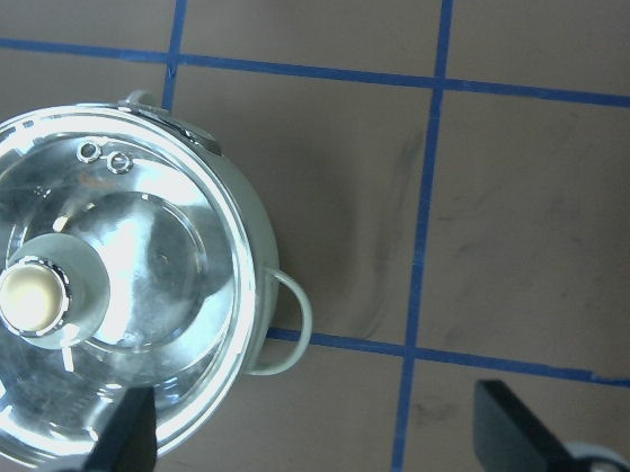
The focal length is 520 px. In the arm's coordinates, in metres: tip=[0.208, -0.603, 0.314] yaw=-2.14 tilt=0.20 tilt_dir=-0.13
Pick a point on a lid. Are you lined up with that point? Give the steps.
Lid: at (82, 272)
Spot straight below the gripper: (317, 296)
Offset right in the image ~ -0.136 m
Offset up in the image ~ 0.032 m
Image right, in the arm's axes = (cos(yaw), sin(yaw)) = (cos(-2.14), sin(-2.14)) = (-0.539, -0.842)
Image up, in the arm's axes = (-sin(yaw), cos(yaw)) = (0.842, -0.539)
Move = offset right * image right + offset up * image up = -0.136 * (-0.539, -0.842) + 0.032 * (0.842, -0.539) = (0.100, 0.097) m
Target = tip + move = (0.208, -0.603) + (0.100, 0.097) = (0.308, -0.506) m
Length of the move = sqrt(0.100**2 + 0.097**2) = 0.139 m
Lined up (within 0.02 m)? 0.139 >= 0.02, so no
